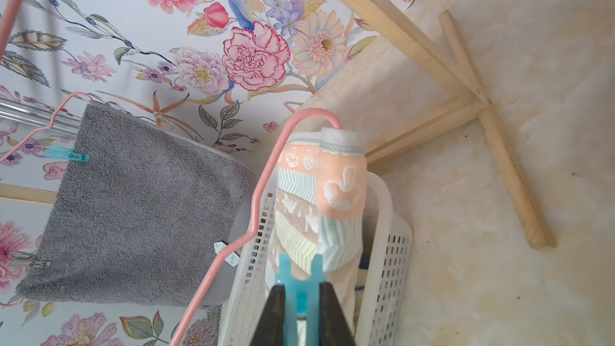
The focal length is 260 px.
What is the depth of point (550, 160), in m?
0.224
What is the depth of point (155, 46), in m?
0.468
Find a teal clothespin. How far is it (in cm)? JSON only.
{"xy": [67, 152], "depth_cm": 43.0}
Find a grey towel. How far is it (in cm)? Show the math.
Location: (146, 206)
Edges: (107, 302), (172, 135)
Apparent span = sqrt((172 - 107)^2 + (302 - 135)^2) = 179 px
Physical span: about 35.3 cm
Distance from the camera = focal length * physical span / apparent span = 260 * 35.3 / 179 = 51.3 cm
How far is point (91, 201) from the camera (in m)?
0.471
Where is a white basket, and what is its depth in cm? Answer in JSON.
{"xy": [243, 315], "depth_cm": 40.7}
